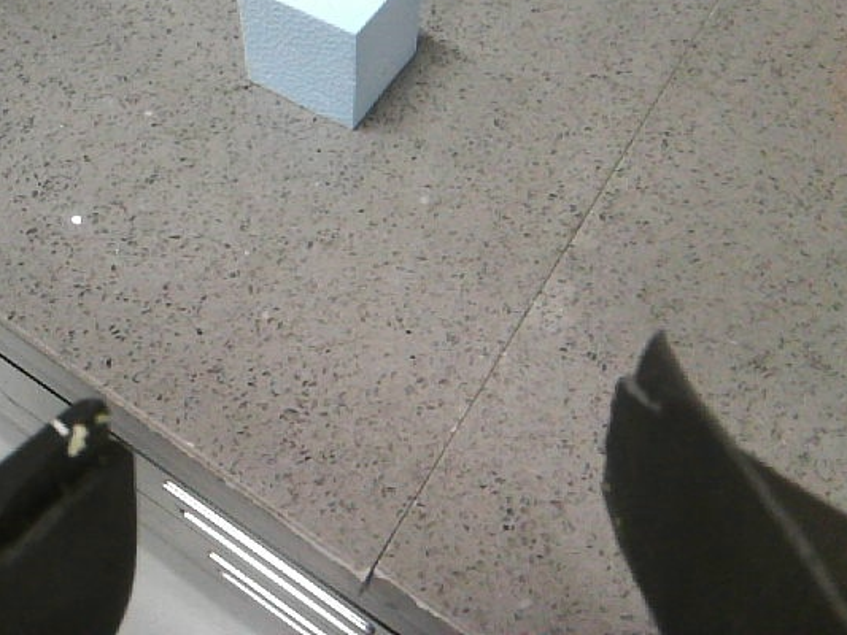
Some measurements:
(1) how far do the fingers have to go forward to get to the block at (329, 0)
Use centimetres. Answer in a sentence.
Solution: Counting only the direction the gripper points, the block at (329, 0) is ahead of the jaw tips by 23.5 centimeters.
(2) Report the horizontal and vertical correction that brings the gripper in line with the block at (329, 0). Use centimetres. Answer in a sentence.
Solution: The sideways and vertical offset from the gripper's axis to the block at (329, 0) is 1.2 centimeters to the left and 4.8 centimeters up.
